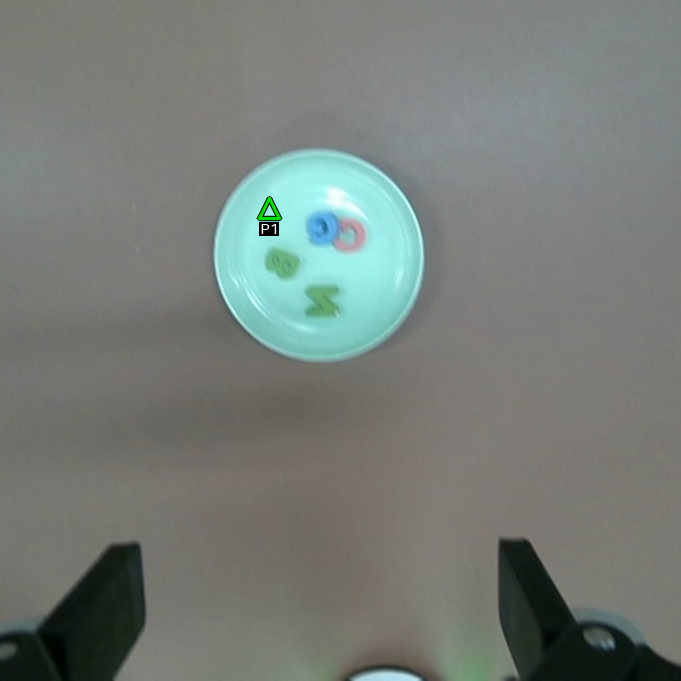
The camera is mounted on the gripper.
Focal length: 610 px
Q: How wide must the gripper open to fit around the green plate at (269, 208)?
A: Something like 19.9 centimetres.
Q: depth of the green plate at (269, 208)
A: Roughly 58.2 centimetres.
